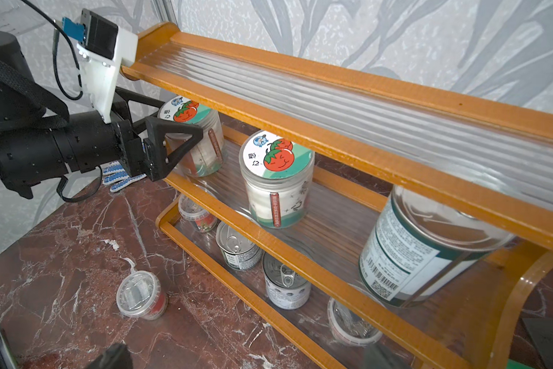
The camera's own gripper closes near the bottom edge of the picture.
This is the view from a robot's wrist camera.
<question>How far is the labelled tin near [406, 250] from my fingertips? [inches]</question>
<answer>~5.9 inches.</answer>
